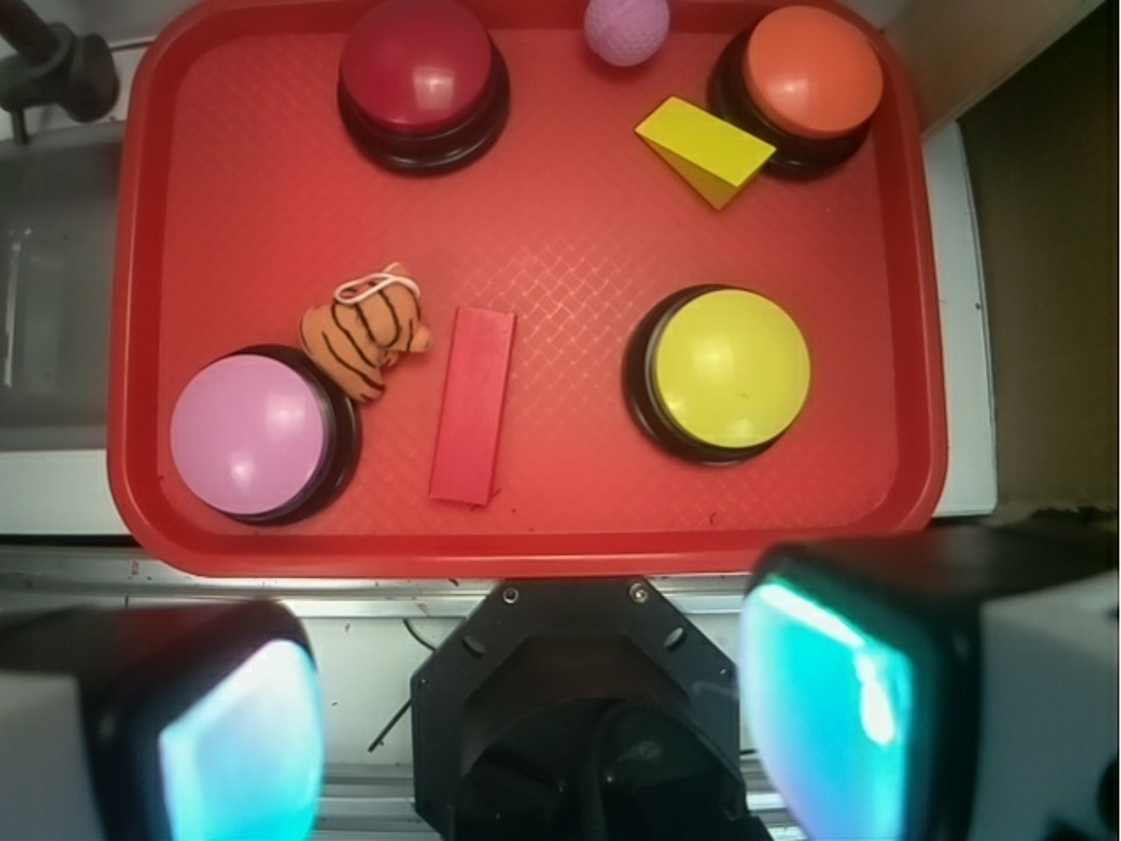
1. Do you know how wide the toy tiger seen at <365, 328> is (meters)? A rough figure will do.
0.06 m wide.
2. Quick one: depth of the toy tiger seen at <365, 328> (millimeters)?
Estimated at 274 mm.
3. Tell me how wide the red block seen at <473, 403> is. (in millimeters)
roughly 28 mm
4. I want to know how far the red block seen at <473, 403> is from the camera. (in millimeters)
Looks like 283 mm.
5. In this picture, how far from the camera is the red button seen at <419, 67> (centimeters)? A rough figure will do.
The camera is 27 cm from the red button seen at <419, 67>.
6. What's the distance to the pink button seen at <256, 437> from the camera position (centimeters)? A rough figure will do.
Depth: 26 cm.
